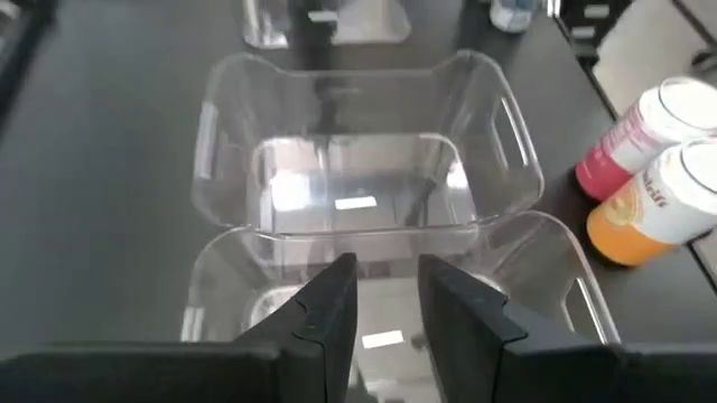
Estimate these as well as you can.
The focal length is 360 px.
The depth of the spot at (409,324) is 31.1 centimetres.
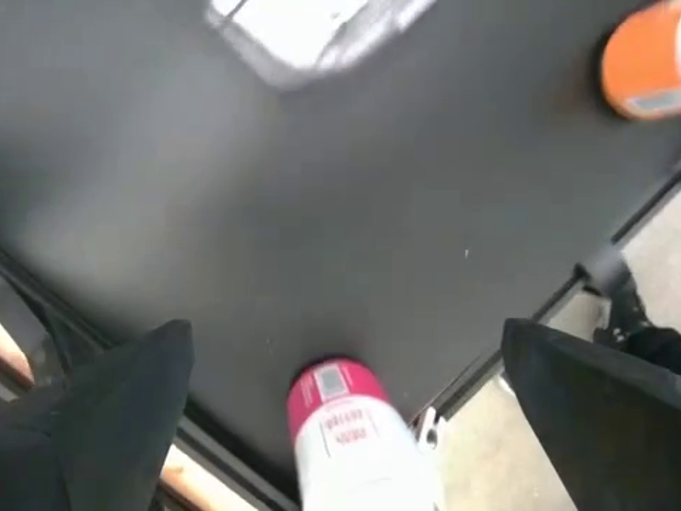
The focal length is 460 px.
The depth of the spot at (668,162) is 31.7 centimetres.
